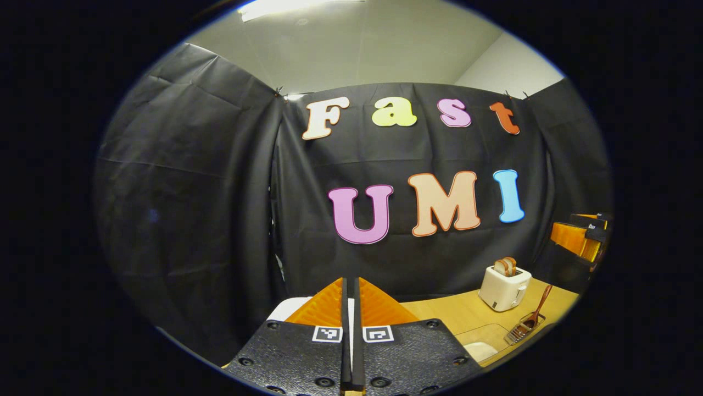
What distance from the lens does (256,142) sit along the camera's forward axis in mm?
736

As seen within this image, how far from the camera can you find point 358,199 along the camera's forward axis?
30.66 inches

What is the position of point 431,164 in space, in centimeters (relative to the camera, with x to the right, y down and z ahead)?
(35.4, -17.7, 69.9)

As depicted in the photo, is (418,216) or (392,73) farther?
(392,73)

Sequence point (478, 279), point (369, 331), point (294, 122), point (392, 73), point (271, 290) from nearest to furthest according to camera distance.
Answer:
1. point (369, 331)
2. point (478, 279)
3. point (271, 290)
4. point (294, 122)
5. point (392, 73)

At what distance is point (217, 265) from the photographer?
466mm

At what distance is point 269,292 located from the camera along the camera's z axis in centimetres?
68.0

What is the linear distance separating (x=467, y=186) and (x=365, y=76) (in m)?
1.772

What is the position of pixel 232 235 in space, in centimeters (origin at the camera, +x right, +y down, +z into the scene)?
(-46.7, 15.8, 56.9)

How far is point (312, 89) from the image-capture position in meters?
1.002

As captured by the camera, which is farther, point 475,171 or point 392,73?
point 392,73

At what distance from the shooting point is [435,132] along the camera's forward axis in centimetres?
70.7

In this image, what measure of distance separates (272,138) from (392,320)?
0.982 metres

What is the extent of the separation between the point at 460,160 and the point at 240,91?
3.618 feet

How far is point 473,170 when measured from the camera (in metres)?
0.652

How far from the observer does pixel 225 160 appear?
0.544 meters

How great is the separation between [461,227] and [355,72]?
1946 mm
